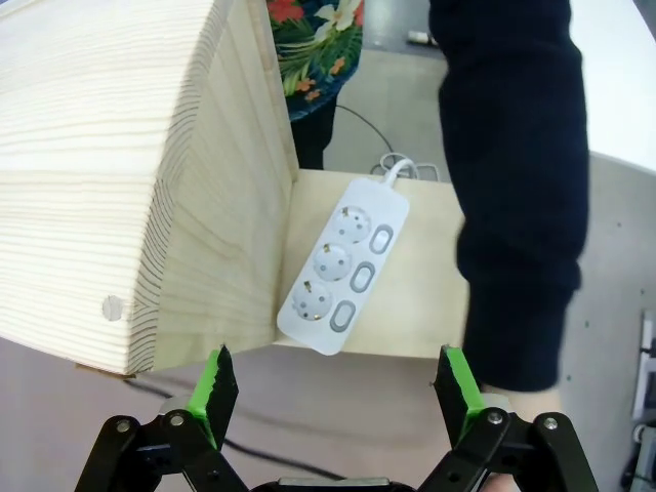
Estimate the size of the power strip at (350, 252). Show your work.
Physical size: about 18.9 cm
Edges: (303, 344), (389, 179)
Size in pixels = sqrt((389 - 303)^2 + (344 - 179)^2) = 186 px
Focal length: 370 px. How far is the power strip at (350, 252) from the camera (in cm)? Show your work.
Depth = focal length * physical size / size in pixels = 370 * 18.9 / 186 = 37.6 cm
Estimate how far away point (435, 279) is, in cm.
39.0
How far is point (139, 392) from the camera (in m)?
0.41
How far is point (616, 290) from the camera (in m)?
1.31
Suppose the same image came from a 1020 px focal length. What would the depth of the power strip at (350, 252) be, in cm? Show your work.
Depth = focal length * physical size / size in pixels = 1020 * 18.9 / 186 = 103.6 cm
